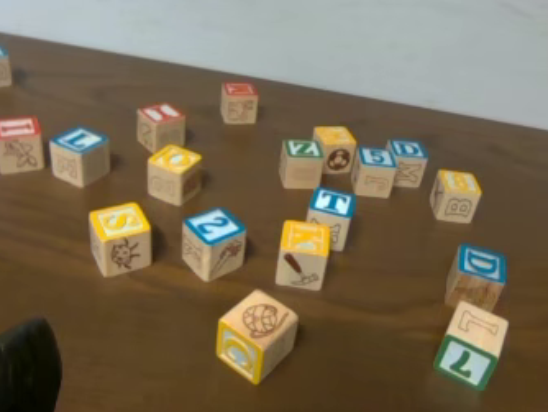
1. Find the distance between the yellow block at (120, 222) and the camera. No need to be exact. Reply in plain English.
Roughly 321 mm.
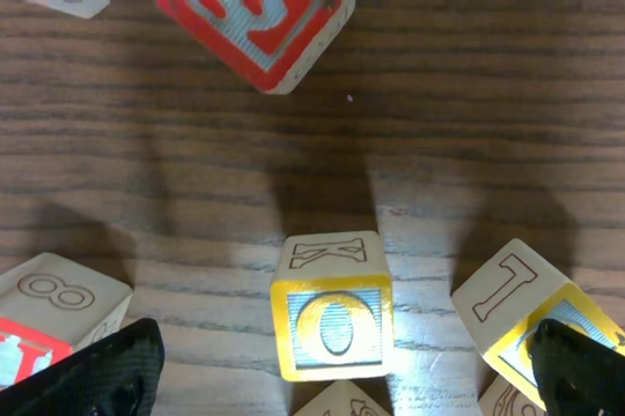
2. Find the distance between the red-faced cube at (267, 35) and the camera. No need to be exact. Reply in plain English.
Roughly 73 mm.
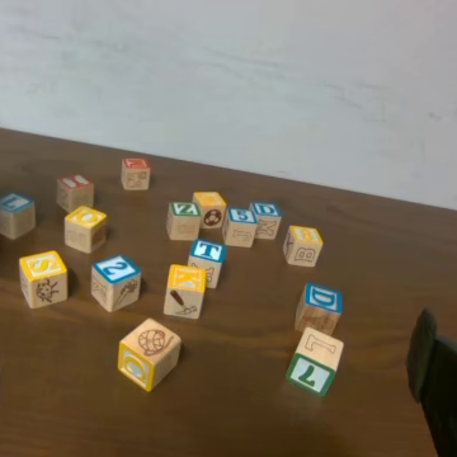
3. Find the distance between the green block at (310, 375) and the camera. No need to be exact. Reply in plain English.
Roughly 294 mm.
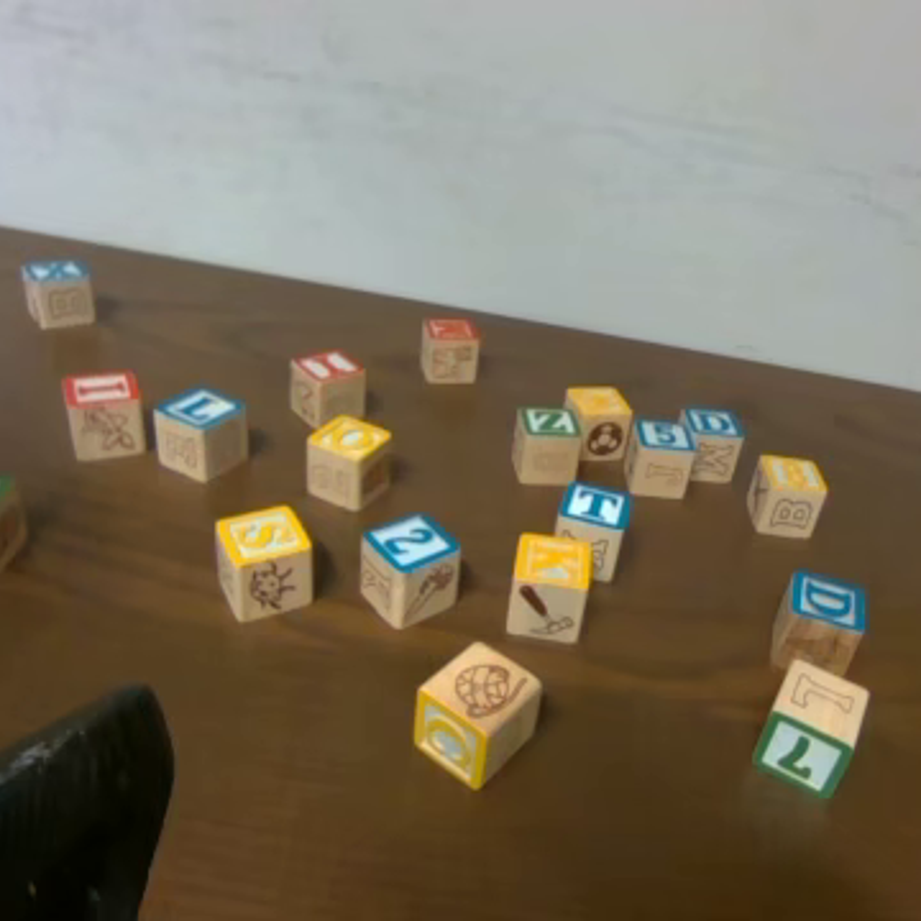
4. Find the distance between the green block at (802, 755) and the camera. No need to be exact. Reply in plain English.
Roughly 294 mm.
